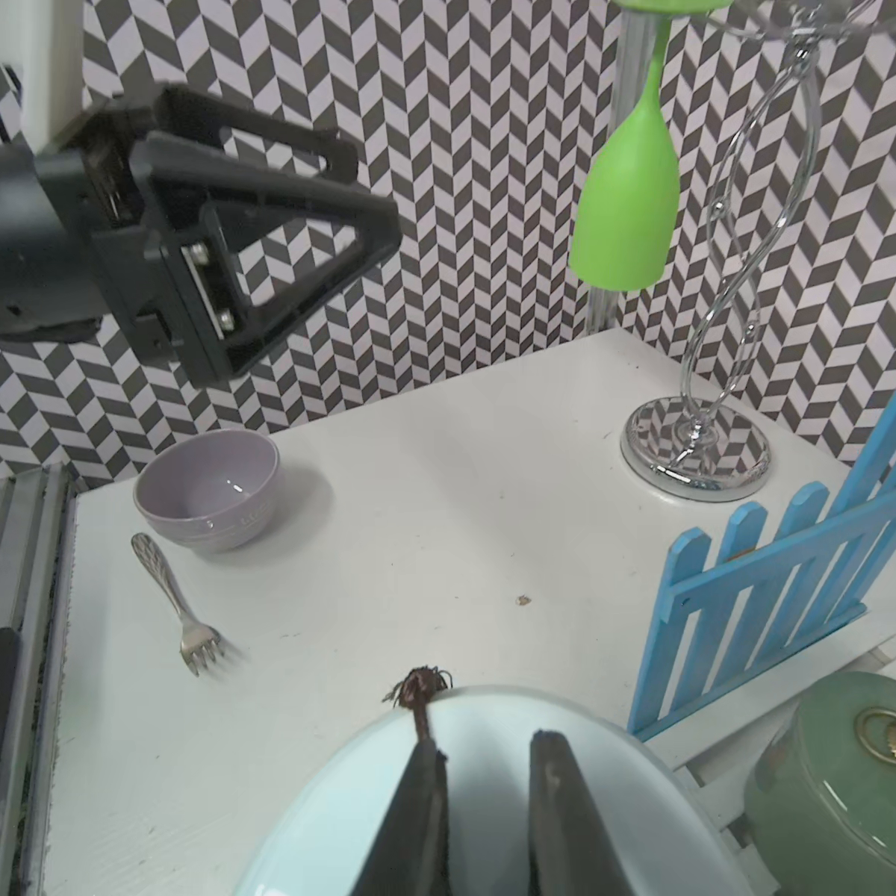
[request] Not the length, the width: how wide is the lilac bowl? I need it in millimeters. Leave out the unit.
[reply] 122
